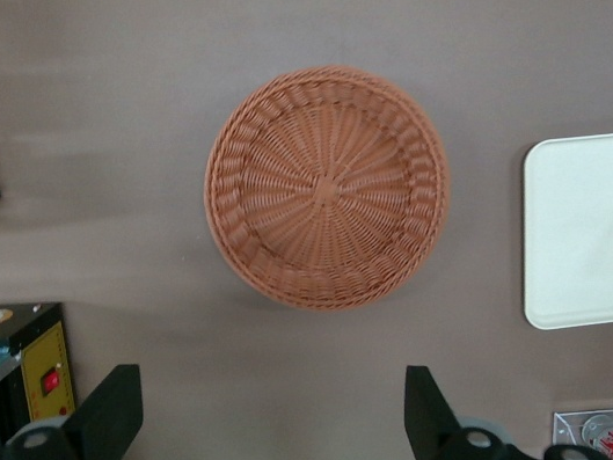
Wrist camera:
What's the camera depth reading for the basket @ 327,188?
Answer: About 22.9 inches
